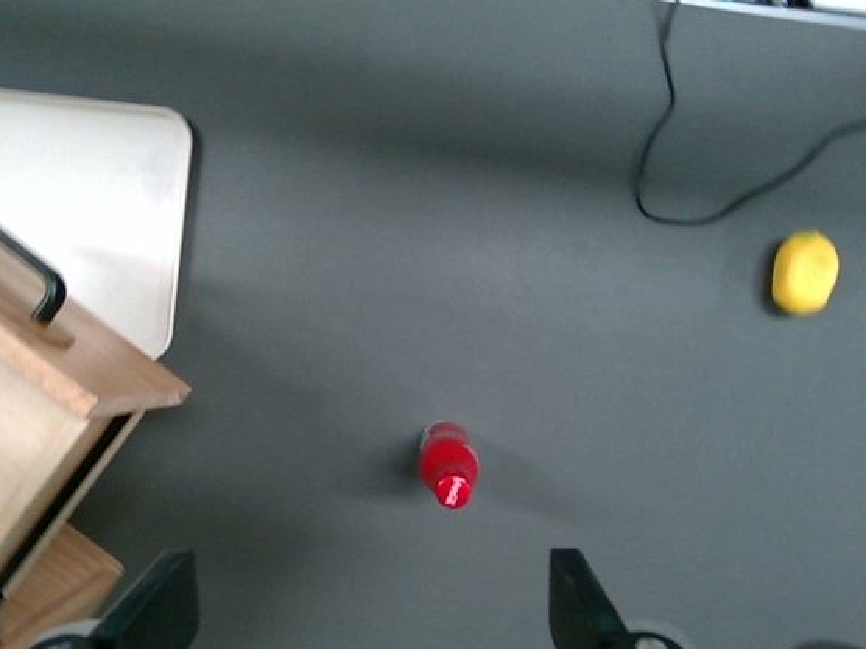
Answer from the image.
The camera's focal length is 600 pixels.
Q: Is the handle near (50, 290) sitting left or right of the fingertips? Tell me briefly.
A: Going by the photo, left.
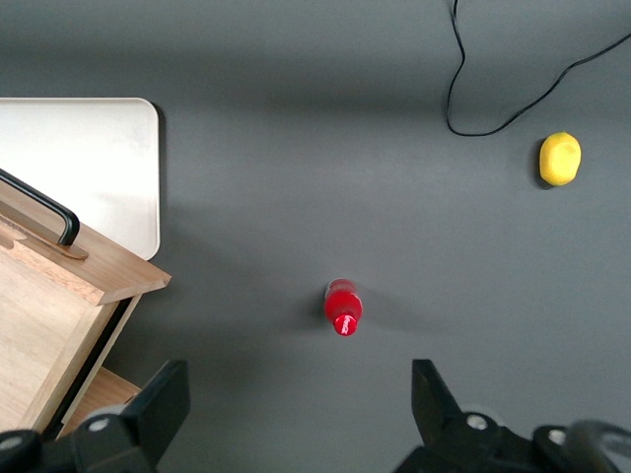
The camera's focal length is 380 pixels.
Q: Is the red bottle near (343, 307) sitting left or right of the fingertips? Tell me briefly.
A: Going by the photo, right.
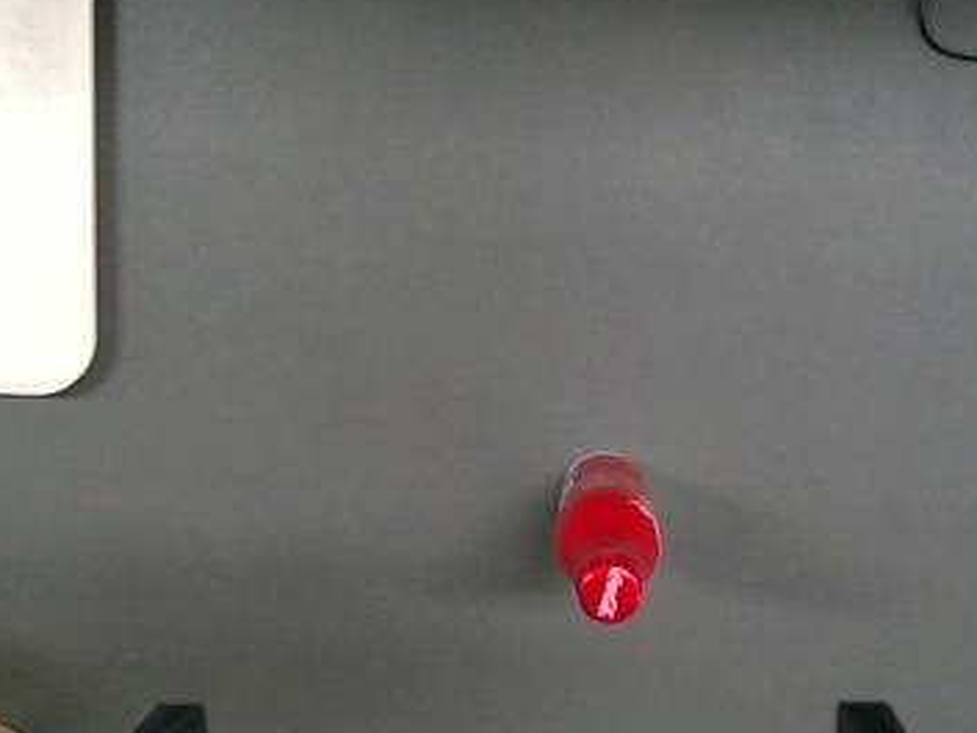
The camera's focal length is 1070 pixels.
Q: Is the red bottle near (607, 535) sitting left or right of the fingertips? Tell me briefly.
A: Going by the photo, right.
